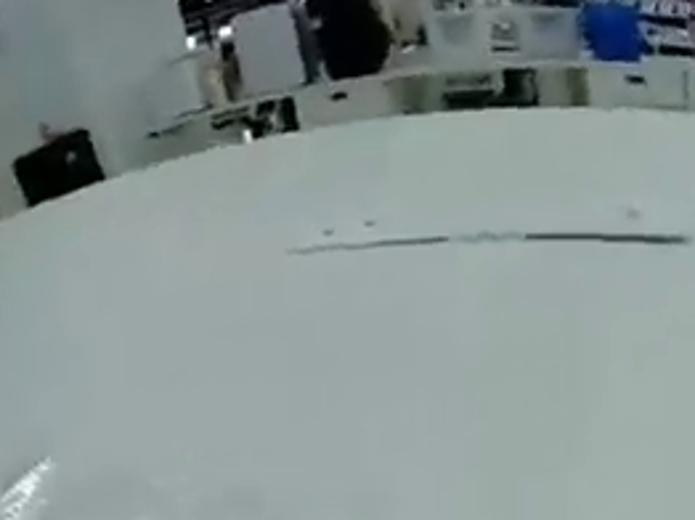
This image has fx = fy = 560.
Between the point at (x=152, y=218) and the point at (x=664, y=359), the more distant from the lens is the point at (x=152, y=218).
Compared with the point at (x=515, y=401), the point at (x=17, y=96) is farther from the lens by 184 cm.
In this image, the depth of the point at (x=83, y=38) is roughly 203 cm.
